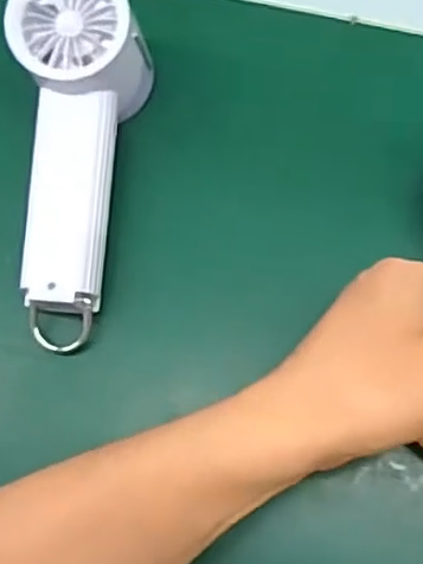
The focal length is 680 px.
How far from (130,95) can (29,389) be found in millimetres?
173

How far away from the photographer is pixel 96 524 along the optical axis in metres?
0.268

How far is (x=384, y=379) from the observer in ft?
0.822

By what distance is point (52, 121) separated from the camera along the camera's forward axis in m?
0.382

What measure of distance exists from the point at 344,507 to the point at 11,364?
0.659ft

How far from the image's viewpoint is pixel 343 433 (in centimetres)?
25.3

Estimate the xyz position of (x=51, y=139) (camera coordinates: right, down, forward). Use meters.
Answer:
(-0.083, -0.074, 0.381)

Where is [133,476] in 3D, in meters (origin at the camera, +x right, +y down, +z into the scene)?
(-0.031, 0.079, 0.271)

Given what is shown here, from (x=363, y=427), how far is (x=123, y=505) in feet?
0.330

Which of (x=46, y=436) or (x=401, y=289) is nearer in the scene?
(x=401, y=289)

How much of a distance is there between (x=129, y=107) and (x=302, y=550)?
0.265 metres

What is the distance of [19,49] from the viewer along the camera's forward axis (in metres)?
0.375

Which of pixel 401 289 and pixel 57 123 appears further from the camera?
pixel 57 123

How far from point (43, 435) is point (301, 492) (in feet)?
0.490

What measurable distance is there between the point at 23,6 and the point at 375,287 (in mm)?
234

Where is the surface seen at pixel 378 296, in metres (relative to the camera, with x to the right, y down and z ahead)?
(0.069, 0.006, 0.276)

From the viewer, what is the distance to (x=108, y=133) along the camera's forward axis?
15.10 inches

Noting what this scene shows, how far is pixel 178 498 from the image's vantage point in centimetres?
26.3

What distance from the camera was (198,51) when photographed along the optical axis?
42.3cm

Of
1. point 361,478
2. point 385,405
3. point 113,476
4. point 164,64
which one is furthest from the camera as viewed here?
point 164,64

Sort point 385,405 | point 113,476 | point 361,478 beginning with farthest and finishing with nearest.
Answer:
point 361,478
point 113,476
point 385,405

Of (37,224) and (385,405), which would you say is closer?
(385,405)

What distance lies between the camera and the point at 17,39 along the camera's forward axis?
0.376m
